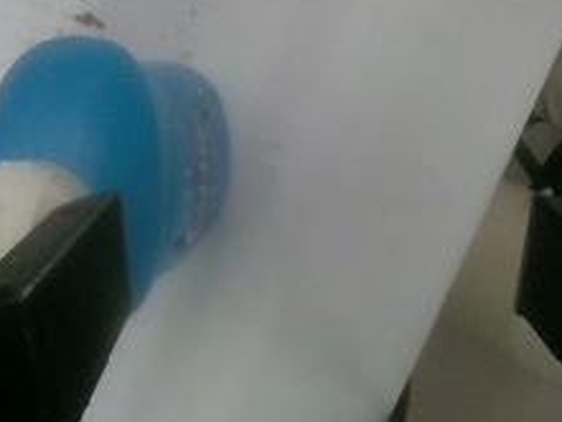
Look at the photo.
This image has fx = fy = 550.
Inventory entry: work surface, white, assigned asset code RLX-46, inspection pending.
Distance from camera: which is greater, the point at (281, 410) or the spot at (113, 153)? Format: JSON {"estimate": "point at (281, 410)"}
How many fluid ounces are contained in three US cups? Three US cups contain 24 US fluid ounces.
What's the range from the camera to the point at (141, 235)? Report lengths in millimetres. Format: JSON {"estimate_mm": 139}
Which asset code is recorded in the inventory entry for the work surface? Asset code RLX-46
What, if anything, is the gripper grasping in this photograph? The gripper does not appear to be grasping anything, as its black jaws are wide apart.
Estimate the distance from the camera to the point at (136, 321). Report lengths in millimetres. Format: JSON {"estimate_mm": 322}
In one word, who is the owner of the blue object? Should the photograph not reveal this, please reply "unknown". Unknown
Please tell me the depth of the point at (540, 3) as seen from the camera. Report lengths in millimetres. Format: JSON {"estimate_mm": 286}
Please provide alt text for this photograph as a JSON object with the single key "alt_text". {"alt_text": "A rounded blue and white object on a white surface, seen between the black jaws of a gripper."}
